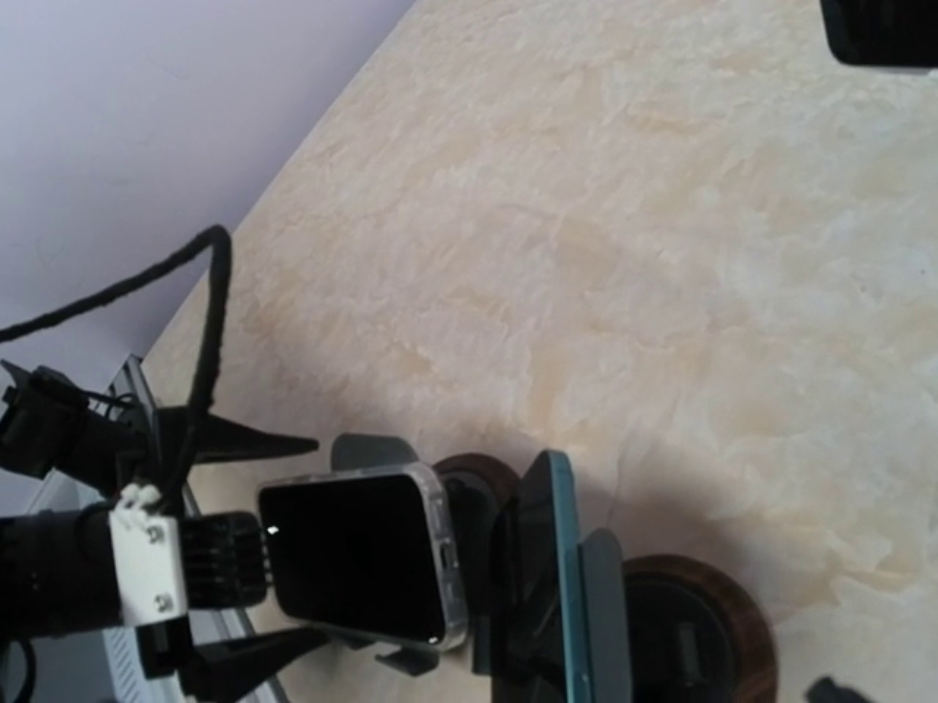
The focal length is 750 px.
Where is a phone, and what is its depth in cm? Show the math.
Pixel: (362, 557)
Edge pixels: (347, 471), (376, 639)
Span in the image = √((376 - 347)² + (639 - 471)²) = 170 px
Physical span ≈ 7.5 cm
Depth = focal length · physical span / span in the image = 750 · 7.5 / 170 = 33.1 cm
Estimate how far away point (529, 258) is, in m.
0.424
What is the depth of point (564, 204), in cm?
42.9
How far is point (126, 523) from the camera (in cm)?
26.9
